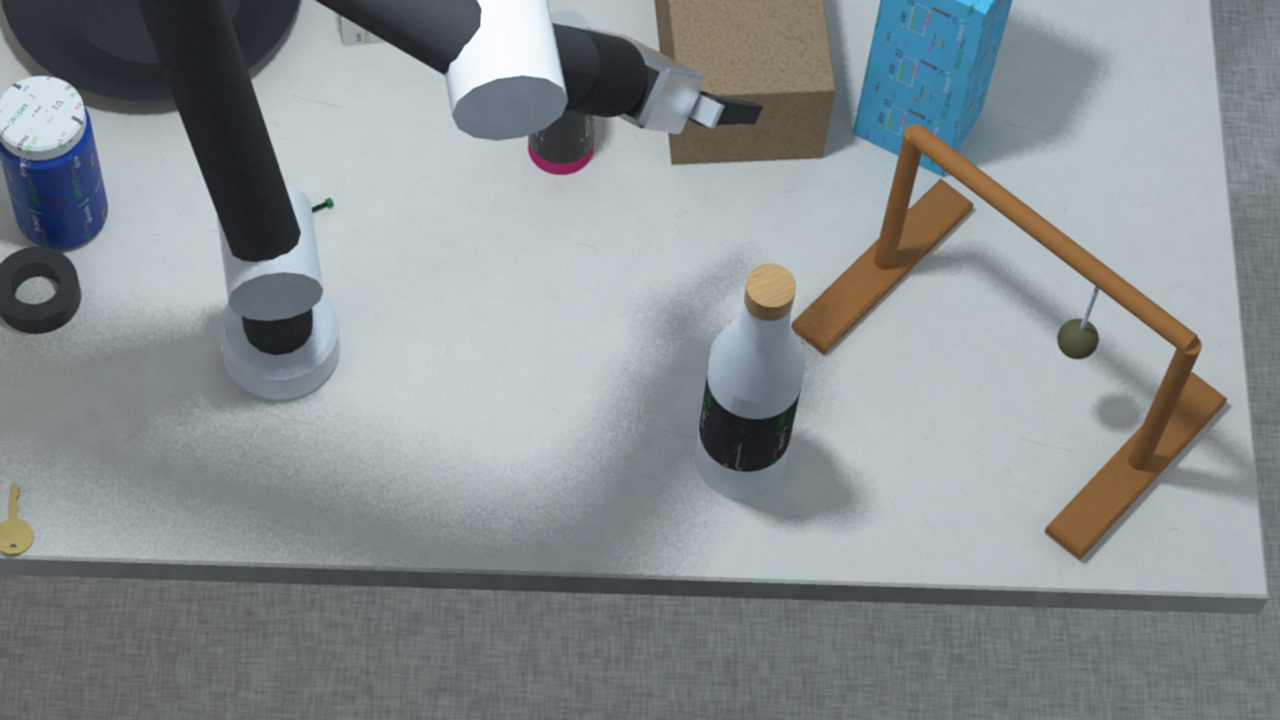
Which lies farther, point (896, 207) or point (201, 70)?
point (896, 207)

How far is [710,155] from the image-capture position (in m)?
2.05

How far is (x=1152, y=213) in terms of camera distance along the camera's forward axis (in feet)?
6.77

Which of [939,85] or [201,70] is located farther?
[939,85]

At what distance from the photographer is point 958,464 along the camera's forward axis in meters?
1.96

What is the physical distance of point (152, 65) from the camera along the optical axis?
2.07 m

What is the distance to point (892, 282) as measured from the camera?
201.3 centimetres

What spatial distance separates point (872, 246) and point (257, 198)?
46.9 cm

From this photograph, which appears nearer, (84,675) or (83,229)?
(83,229)

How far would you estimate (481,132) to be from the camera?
1.53 meters

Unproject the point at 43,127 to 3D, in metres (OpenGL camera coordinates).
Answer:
(-0.385, 0.150, -1.899)

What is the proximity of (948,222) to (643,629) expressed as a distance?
2.675ft

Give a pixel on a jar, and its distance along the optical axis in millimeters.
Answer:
[51,163], 1908 millimeters

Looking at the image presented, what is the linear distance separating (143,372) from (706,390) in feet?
1.27

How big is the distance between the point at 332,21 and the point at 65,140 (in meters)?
0.28

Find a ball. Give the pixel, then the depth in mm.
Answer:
(1077, 339), 1891 mm

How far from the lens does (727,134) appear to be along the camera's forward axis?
203.2 cm

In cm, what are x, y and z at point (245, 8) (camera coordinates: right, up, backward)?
(-28.2, 25.1, -209.9)

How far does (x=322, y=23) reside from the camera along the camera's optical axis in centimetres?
210.3
